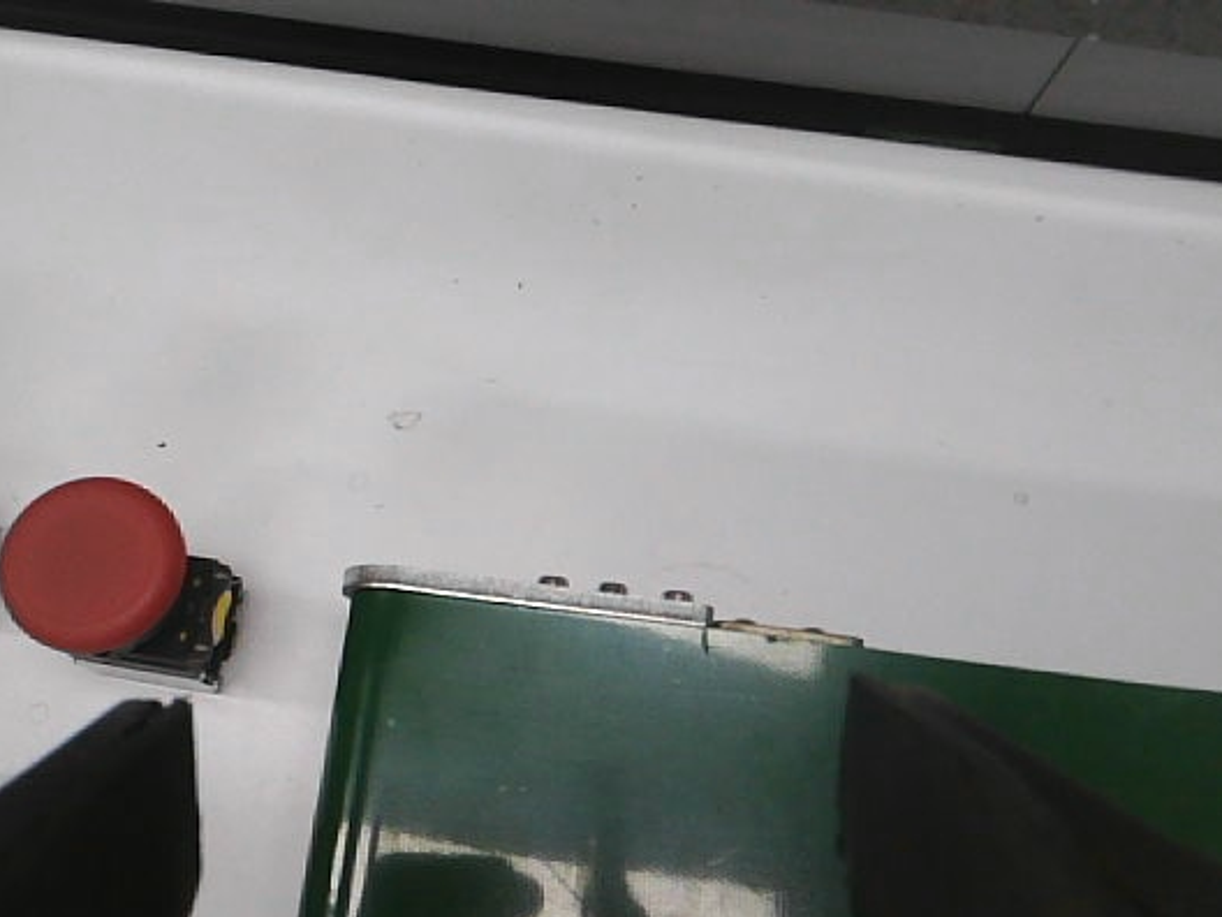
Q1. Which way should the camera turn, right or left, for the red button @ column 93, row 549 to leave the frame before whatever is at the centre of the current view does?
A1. right

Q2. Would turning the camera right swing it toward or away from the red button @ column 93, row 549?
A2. away from

